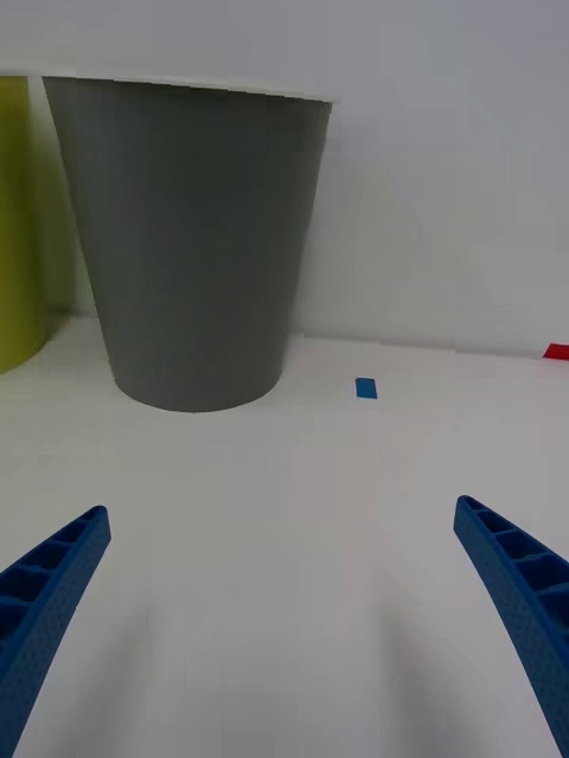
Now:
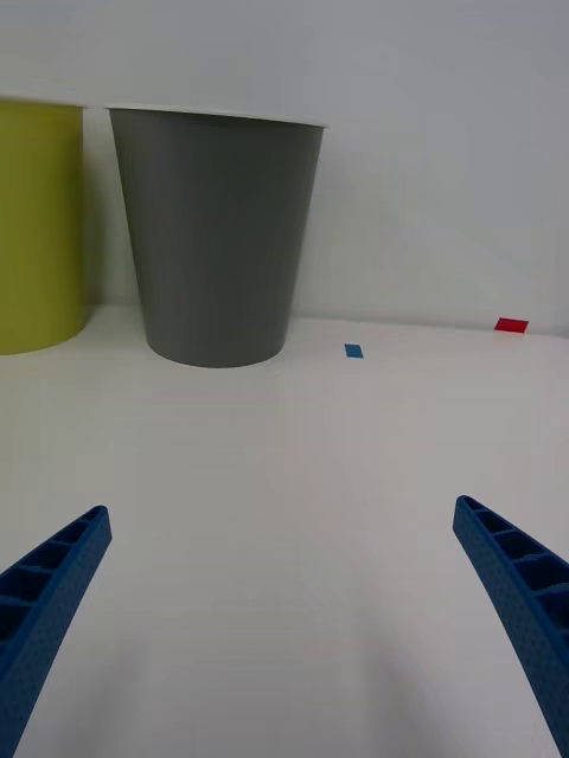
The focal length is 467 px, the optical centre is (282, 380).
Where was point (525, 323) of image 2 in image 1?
out of view
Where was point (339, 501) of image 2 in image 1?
[319, 657]
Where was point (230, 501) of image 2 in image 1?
[160, 654]
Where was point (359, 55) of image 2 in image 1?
[386, 5]
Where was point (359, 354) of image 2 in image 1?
[373, 390]
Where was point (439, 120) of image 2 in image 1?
[488, 93]
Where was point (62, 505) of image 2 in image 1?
out of view
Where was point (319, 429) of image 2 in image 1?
[307, 517]
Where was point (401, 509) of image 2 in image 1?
[409, 678]
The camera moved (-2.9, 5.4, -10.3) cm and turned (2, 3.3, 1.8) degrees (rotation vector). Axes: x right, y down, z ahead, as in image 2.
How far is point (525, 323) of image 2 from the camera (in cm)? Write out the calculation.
Match in image 1: out of view, so can't triangulate
Estimated depth ≈ 64.8 cm
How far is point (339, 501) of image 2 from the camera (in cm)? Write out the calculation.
Match in image 1: (319, 657)
Lens distortion: small
Corrected for the turn = (319, 657) rotated by (-2, -3.3, -1.8) degrees = (302, 678)
Disparity in y = 678 − 501 = 177 px
Pixels from centre = 678 − 380 = 298 px
Depth = (focal length × move down − pixels from centre × move ahead) ÷ disparity = (467 × 5.4 − 298 × (-10.3)) ÷ 177 = (2521.8 − (-3069.4)) ÷ 177 = 5591.2 ÷ 177 = 31.6 cm
